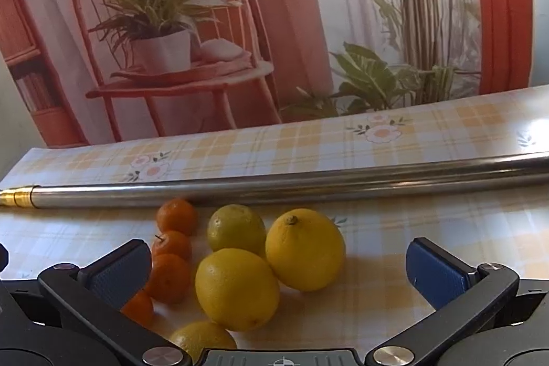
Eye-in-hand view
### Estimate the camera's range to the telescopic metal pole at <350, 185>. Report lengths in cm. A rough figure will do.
33 cm

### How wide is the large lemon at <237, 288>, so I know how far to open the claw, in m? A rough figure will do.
0.06 m

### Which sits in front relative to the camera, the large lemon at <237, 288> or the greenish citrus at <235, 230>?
the large lemon

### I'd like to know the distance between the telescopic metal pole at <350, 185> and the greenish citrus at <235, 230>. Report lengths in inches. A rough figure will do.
4 in

